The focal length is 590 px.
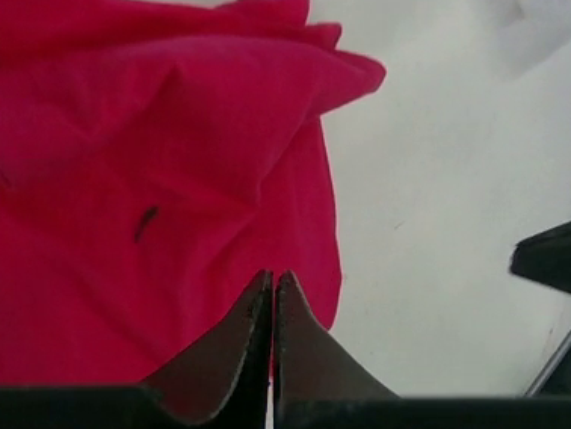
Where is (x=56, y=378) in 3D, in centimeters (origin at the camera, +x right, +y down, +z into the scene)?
(-8.8, 6.3, 22.8)

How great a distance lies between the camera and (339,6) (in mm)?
358

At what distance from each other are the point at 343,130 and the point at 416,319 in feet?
0.552

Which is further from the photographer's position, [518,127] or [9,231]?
[518,127]

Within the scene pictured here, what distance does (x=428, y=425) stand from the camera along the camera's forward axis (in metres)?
0.033

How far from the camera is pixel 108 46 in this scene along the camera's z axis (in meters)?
0.228

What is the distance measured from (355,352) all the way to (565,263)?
22.5cm

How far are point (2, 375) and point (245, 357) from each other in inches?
6.42

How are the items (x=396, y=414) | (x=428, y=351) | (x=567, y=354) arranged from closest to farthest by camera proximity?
(x=396, y=414), (x=428, y=351), (x=567, y=354)

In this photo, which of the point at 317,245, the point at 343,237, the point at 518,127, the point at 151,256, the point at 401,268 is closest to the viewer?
the point at 151,256

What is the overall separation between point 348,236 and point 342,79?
156 mm

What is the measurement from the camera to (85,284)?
233 mm

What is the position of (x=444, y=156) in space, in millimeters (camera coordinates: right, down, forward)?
(123, -45, 452)

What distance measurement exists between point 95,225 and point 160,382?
0.163 m

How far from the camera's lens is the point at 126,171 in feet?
0.767

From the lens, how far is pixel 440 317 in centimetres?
47.6

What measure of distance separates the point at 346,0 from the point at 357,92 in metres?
0.124

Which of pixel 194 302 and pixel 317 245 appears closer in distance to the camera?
pixel 194 302

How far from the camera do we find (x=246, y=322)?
0.108m

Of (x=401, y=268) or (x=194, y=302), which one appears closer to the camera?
(x=194, y=302)

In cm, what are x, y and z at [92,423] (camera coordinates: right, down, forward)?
(-1.1, 1.2, 3.3)

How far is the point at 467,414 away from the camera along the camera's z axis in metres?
0.033

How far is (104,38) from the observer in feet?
0.744
